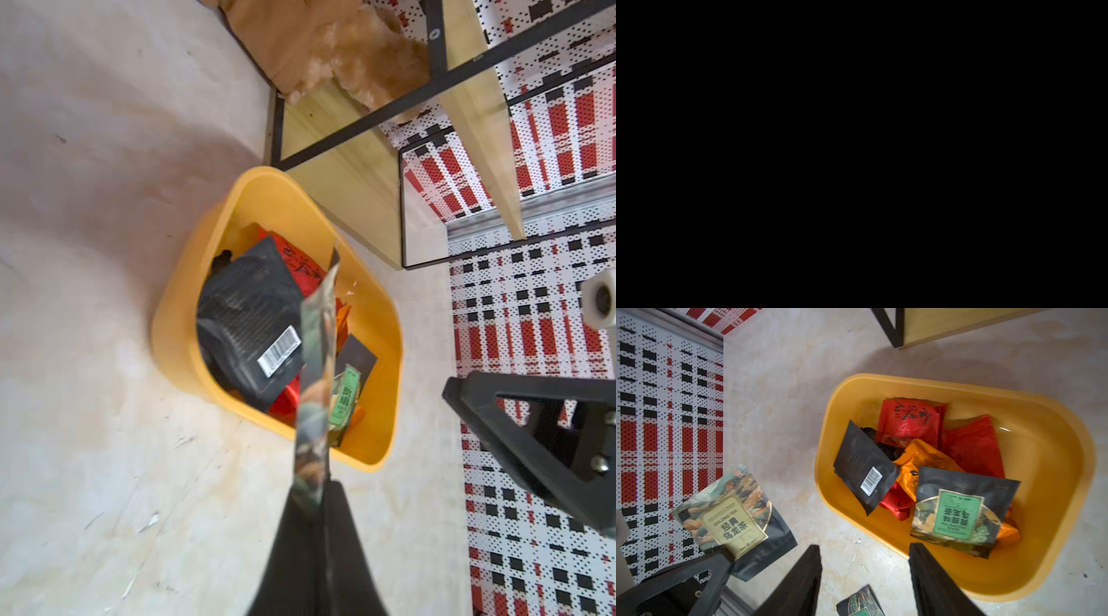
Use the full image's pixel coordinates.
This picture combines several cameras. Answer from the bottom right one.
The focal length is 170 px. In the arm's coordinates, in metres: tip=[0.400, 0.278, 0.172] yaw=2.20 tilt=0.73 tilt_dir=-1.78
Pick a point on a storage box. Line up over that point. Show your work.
Storage box: at (1054, 457)
Going straight down, the gripper lands at: (915, 515)
Offset right in the image ≈ 0.120 m
Offset up in the image ≈ 0.058 m
Image right, in the arm's axes = (cos(yaw), sin(yaw)) = (cos(2.20), sin(2.20)) = (-0.589, 0.808)
Image up, in the arm's axes = (-sin(yaw), cos(yaw)) = (-0.808, -0.589)
Move = offset right × image right + offset up × image up = 0.120 × (-0.589, 0.808) + 0.058 × (-0.808, -0.589) = (-0.118, 0.063) m
Goal = tip + move = (0.400, 0.278) + (-0.118, 0.063) = (0.282, 0.341) m
Length of the move = √((-0.118)² + 0.063²) = 0.134 m
Lined up to begin with (within 0.02 m)? 0.134 ≥ 0.02, so no
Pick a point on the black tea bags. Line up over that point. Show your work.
Black tea bags: at (863, 465)
Going straight down, the gripper lands at: (915, 515)
Offset right in the image ≈ -0.061 m
Offset up in the image ≈ 0.052 m
Image right, in the arm's axes = (cos(yaw), sin(yaw)) = (cos(2.20), sin(2.20)) = (-0.589, 0.808)
Image up, in the arm's axes = (-sin(yaw), cos(yaw)) = (-0.808, -0.589)
Move = offset right × image right + offset up × image up = -0.061 × (-0.589, 0.808) + 0.052 × (-0.808, -0.589) = (-0.006, -0.080) m
Goal = tip + move = (0.400, 0.278) + (-0.006, -0.080) = (0.394, 0.198) m
Length of the move = √((-0.006)² + (-0.080)²) = 0.080 m
Lined up to begin with (within 0.02 m)? 0.080 ≥ 0.02, so no
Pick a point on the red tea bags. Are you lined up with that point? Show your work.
Red tea bags: at (908, 422)
Going straight down, the gripper lands at: (915, 515)
Offset right in the image ≈ -0.010 m
Offset up in the image ≈ 0.100 m
Image right, in the arm's axes = (cos(yaw), sin(yaw)) = (cos(2.20), sin(2.20)) = (-0.589, 0.808)
Image up, in the arm's axes = (-sin(yaw), cos(yaw)) = (-0.808, -0.589)
Move = offset right × image right + offset up × image up = -0.010 × (-0.589, 0.808) + 0.100 × (-0.808, -0.589) = (-0.075, -0.067) m
Goal = tip + move = (0.400, 0.278) + (-0.075, -0.067) = (0.325, 0.211) m
Length of the move = √((-0.075)² + (-0.067)²) = 0.101 m
Lined up (within 0.02 m)? 0.101 ≥ 0.02, so no
